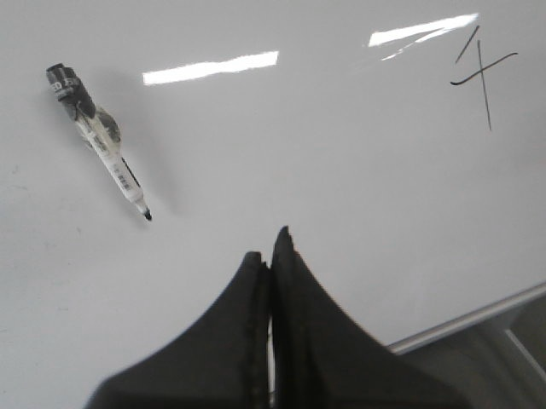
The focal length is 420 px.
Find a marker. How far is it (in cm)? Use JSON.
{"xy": [97, 127], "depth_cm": 32.3}
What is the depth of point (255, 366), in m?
0.066
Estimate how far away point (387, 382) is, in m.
0.060
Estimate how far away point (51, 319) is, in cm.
36.4
